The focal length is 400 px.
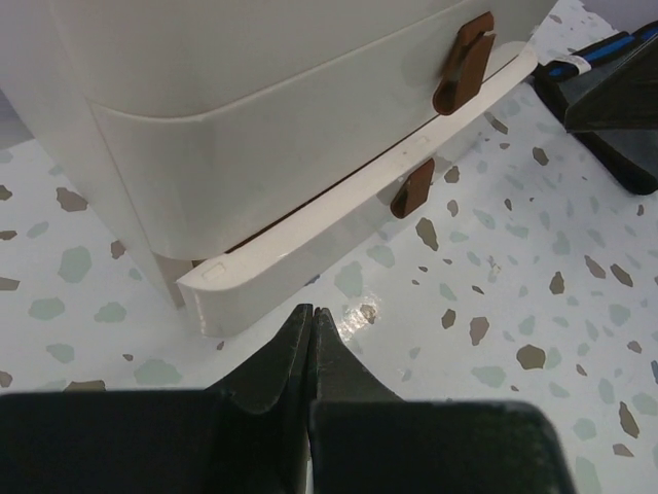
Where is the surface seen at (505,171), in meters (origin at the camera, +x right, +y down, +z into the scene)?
(0.135, -0.063, 0.317)

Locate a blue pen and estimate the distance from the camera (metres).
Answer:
[591,60], 0.398 metres

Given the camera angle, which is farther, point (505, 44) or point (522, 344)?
point (522, 344)

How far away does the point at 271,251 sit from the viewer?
0.163 m

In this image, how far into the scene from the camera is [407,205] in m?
0.230

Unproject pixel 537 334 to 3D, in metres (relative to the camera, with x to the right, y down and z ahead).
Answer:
(0.131, 0.055, 0.260)

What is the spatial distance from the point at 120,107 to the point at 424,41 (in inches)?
3.89

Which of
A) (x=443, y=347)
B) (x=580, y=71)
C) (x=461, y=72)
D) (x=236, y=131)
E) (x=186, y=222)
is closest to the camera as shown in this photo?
(x=236, y=131)

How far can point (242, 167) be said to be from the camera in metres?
0.116

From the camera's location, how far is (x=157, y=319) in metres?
0.212

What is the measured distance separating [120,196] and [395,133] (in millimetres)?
117

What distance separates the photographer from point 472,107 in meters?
0.227

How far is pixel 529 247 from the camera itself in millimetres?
290

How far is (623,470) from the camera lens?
0.766 ft

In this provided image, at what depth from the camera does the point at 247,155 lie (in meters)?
0.113

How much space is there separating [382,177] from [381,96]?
5.2 cm

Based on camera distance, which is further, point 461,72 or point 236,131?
point 461,72

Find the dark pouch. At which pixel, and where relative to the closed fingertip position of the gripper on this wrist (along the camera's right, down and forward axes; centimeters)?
[607, 114], offset (16.0, -10.0, 7.4)

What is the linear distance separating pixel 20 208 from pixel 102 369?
105 millimetres
